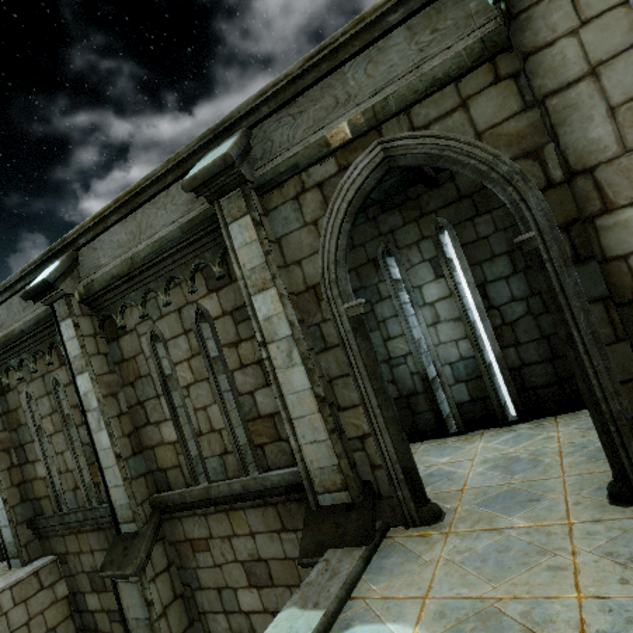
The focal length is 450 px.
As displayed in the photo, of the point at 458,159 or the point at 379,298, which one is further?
the point at 379,298

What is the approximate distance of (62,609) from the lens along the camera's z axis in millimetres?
7919

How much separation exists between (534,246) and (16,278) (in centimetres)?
815

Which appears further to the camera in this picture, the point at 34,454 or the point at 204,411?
the point at 34,454

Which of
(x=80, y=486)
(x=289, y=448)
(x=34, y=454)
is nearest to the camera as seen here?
(x=289, y=448)

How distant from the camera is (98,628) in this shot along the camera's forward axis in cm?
779

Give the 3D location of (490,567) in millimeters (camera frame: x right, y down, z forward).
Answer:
(1414, 2075, 3778)

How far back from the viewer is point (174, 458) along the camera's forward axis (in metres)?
6.70

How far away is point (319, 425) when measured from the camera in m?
5.15

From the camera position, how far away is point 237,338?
6.04 metres

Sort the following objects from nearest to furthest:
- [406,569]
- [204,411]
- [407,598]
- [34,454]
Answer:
1. [407,598]
2. [406,569]
3. [204,411]
4. [34,454]

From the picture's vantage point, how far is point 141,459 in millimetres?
6936

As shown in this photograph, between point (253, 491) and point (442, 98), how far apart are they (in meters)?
5.12

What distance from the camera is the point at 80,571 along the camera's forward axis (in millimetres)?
7878

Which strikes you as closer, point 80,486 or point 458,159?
point 458,159

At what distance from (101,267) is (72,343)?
1.34 metres

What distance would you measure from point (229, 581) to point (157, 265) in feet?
15.6

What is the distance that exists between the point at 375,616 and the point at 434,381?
5.18m

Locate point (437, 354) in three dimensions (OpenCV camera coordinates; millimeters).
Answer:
(2048, 673, 7987)

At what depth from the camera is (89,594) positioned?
782 cm

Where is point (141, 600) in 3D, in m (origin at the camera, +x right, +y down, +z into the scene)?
(-2.60, 4.19, 6.26)

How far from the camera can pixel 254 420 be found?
19.8ft

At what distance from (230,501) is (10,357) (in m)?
5.51
